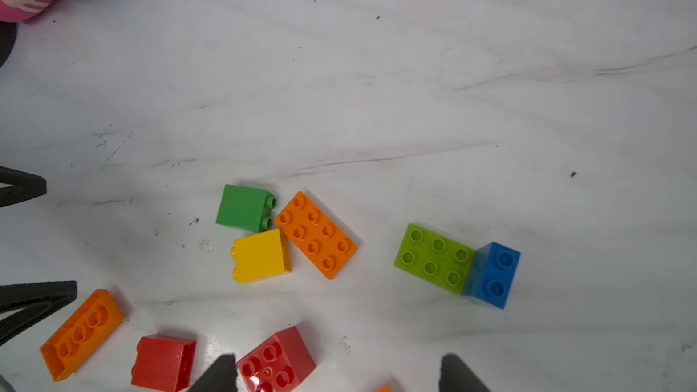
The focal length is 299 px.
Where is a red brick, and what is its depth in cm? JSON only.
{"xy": [275, 365], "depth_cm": 18.5}
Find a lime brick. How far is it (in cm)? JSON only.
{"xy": [434, 256], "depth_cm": 21.1}
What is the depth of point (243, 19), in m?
0.311
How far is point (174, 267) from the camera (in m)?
0.255
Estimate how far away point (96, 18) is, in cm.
35.1
